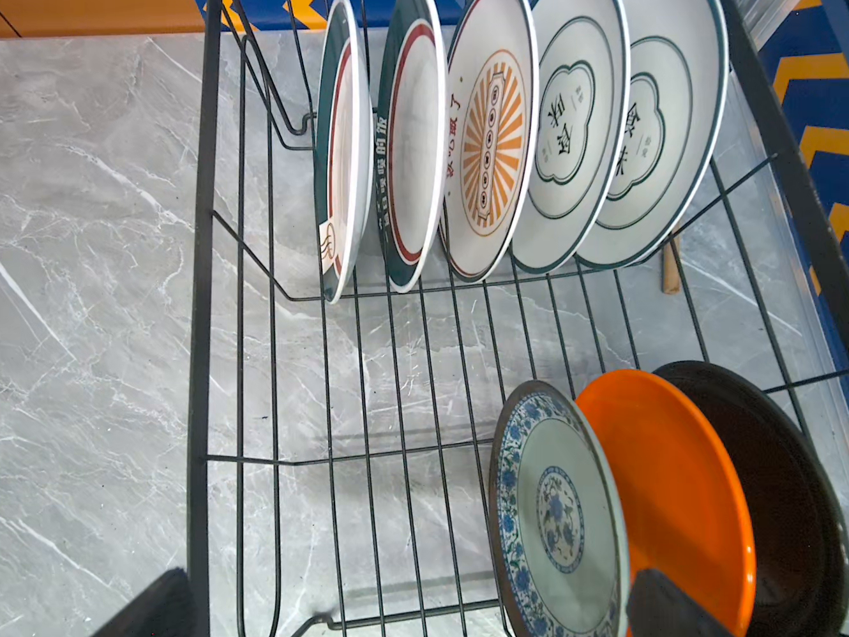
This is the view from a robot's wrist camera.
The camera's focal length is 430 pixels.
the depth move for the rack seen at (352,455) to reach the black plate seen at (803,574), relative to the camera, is closer
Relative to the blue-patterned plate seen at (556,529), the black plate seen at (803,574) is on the right in the image.
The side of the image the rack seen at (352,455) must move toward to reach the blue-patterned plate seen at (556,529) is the right.
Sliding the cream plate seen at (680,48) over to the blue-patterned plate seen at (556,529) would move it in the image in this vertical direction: down.
